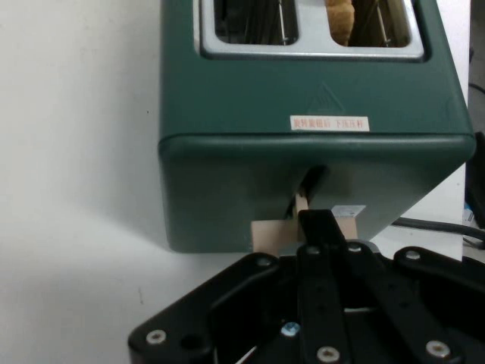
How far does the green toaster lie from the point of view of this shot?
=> 17.2 centimetres
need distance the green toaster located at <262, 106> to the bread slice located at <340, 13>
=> 6.5 centimetres
